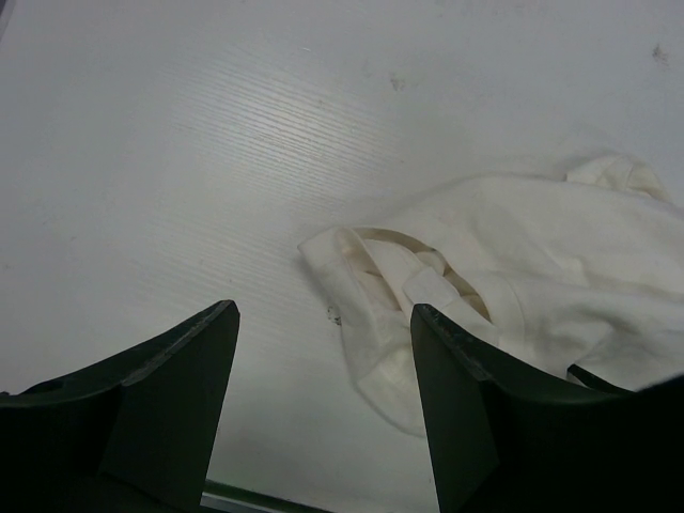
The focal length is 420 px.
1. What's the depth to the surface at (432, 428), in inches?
Somewhere near 4.6 inches.
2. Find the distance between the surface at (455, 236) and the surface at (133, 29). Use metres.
Somewhere around 0.278 metres.
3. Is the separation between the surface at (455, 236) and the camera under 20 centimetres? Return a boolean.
false
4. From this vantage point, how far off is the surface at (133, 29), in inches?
Roughly 11.5 inches.
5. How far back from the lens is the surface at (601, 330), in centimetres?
27.0 centimetres from the camera.
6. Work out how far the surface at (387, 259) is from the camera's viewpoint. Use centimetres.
Maybe 30.5 centimetres.
